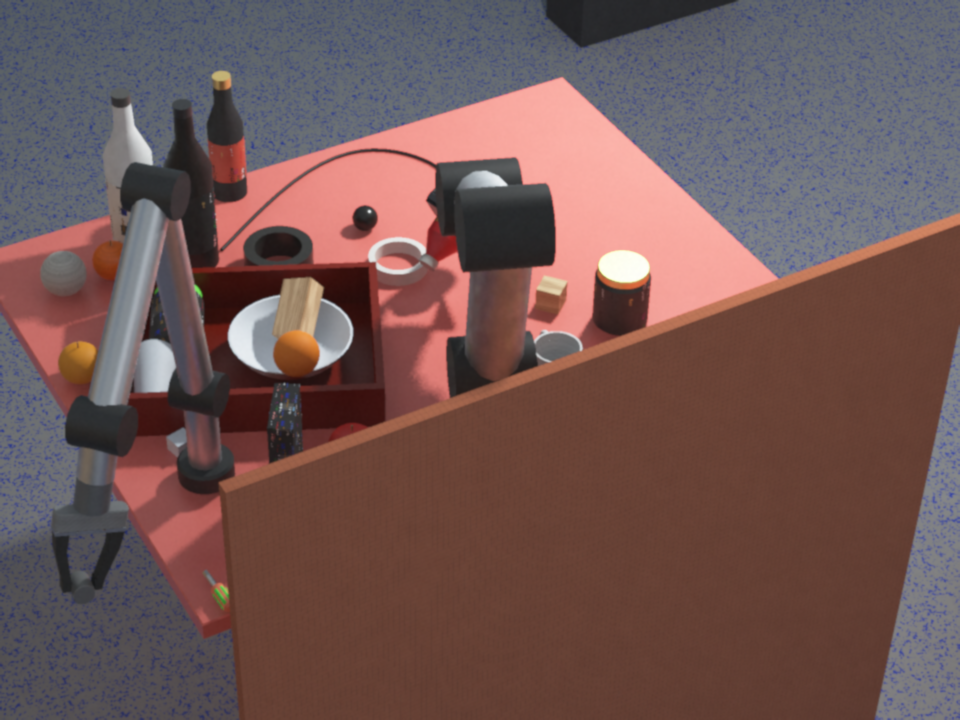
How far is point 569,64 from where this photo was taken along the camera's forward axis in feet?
17.961

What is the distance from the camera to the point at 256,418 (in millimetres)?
3088

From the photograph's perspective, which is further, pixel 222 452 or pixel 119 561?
pixel 119 561

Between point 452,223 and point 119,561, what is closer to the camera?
point 452,223

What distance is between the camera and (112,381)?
99.70 inches

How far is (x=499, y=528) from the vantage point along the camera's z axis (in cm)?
276.4

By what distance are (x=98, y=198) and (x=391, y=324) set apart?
6.207ft

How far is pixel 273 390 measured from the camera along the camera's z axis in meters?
2.921

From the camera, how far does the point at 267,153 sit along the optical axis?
5148mm

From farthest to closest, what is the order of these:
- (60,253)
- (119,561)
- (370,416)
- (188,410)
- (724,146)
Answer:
(724,146) > (119,561) > (60,253) > (370,416) > (188,410)

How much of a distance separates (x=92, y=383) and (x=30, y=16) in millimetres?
3287

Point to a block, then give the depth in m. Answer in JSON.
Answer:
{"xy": [297, 306], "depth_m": 3.206}

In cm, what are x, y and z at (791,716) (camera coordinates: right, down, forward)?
(50.9, 58.2, 344.6)

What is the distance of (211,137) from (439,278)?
1.467 feet

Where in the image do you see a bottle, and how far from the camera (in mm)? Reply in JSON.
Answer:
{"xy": [201, 189], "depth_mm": 3284}

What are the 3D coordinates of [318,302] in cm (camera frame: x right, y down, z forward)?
(-24.7, -8.8, 323.3)

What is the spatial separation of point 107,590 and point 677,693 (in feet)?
4.278

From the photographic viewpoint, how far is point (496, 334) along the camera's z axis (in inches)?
112.82

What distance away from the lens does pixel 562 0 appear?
553.6cm
